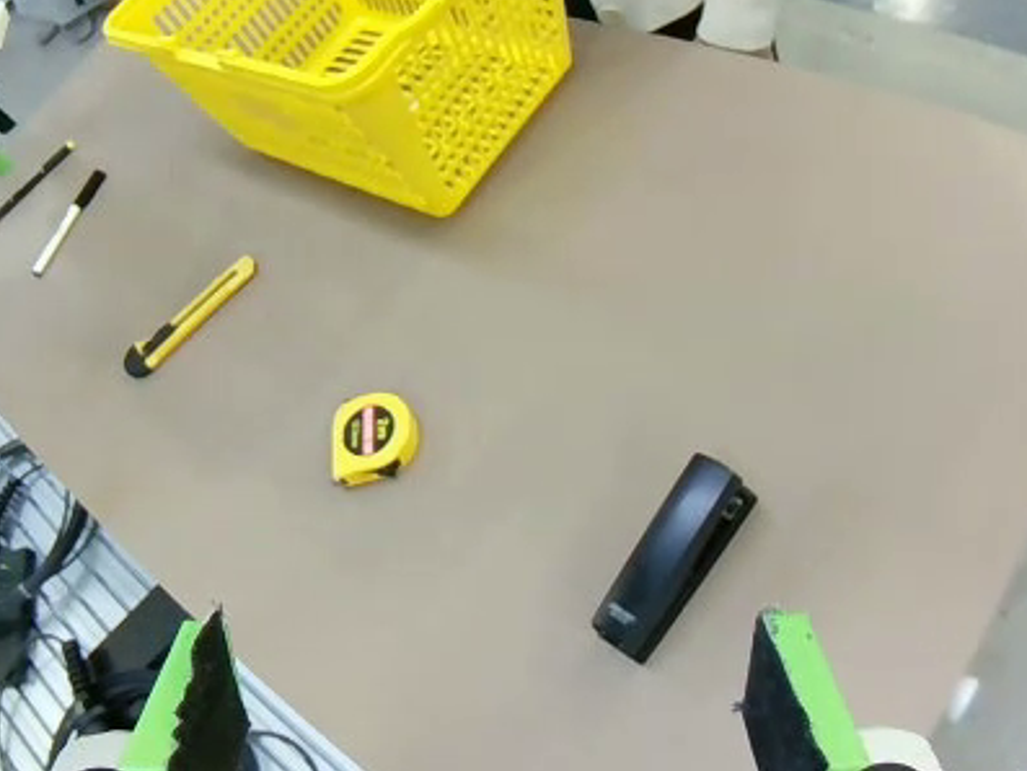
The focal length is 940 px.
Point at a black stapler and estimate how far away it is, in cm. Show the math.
Position in the image: (707, 503)
Opposite edges: (613, 646), (730, 469)
Apparent size = sqrt((730 - 613)**2 + (646 - 469)**2) = 212 px
Actual size ~ 11.5 cm
Distance = focal length * actual size / apparent size = 940 * 11.5 / 212 = 51.0 cm
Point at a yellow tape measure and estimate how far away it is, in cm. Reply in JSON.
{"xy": [373, 425], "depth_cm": 63.4}
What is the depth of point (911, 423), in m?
0.519
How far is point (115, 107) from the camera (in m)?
1.040
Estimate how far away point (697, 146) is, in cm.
68.7
